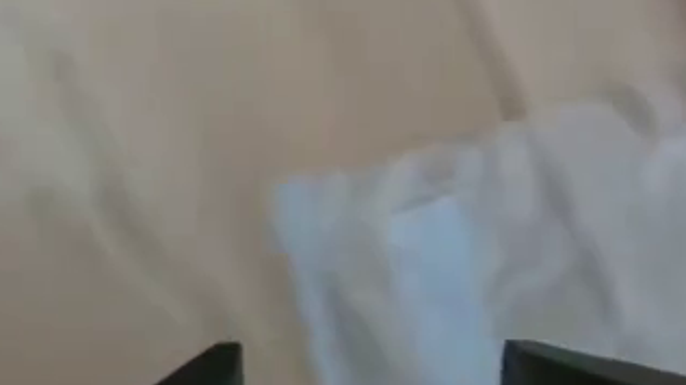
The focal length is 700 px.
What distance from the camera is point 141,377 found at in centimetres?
12.6

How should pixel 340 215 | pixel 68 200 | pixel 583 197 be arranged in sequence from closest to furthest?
pixel 68 200
pixel 340 215
pixel 583 197

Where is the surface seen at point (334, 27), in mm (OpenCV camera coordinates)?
(-2, -34, 150)

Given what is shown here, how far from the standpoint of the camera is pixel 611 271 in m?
0.171

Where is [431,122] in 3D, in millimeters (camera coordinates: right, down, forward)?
(19, -15, 156)

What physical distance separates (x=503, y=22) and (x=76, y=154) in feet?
0.327

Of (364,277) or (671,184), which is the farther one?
(671,184)

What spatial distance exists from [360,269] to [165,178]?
44mm

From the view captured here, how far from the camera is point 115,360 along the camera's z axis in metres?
0.125

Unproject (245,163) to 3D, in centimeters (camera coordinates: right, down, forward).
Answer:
(-1.9, -0.6, 13.9)

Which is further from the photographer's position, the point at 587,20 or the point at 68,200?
the point at 587,20

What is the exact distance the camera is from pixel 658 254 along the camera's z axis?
0.177 m

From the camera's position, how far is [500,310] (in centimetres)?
15.8

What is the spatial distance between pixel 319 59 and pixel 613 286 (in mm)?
89

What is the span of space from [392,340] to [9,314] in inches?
2.95

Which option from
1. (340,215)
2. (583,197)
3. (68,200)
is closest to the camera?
(68,200)

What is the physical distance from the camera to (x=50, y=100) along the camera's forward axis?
126 mm

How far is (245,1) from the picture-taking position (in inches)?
5.64

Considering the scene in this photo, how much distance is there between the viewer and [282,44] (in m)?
0.145

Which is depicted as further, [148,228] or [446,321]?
[446,321]

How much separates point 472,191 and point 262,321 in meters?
0.056

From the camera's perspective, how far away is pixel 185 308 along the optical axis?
5.15 inches

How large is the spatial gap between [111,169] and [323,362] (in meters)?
0.056
